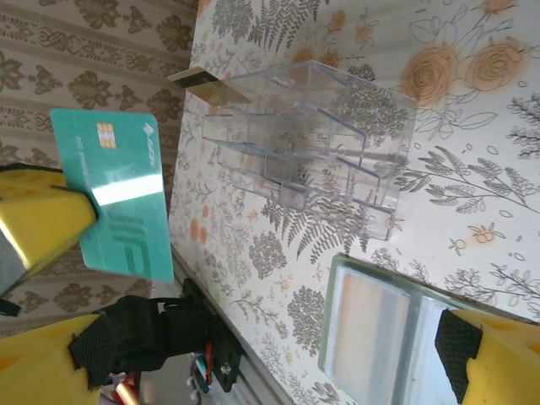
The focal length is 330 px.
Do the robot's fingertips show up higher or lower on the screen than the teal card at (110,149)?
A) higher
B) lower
B)
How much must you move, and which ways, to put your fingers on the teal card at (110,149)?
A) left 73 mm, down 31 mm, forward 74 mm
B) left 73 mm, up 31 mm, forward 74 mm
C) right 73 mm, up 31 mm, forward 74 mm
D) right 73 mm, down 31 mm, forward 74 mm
B)
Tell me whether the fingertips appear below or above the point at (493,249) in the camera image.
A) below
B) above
A)
